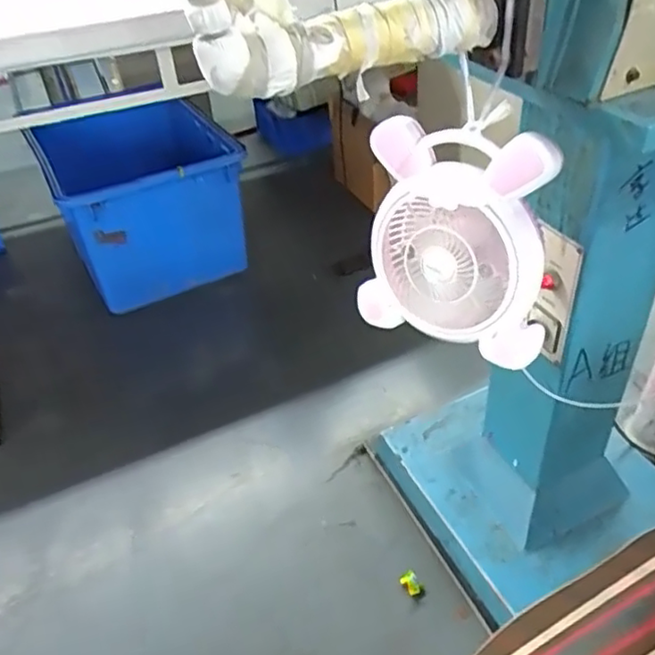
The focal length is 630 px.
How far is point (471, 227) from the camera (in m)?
0.732
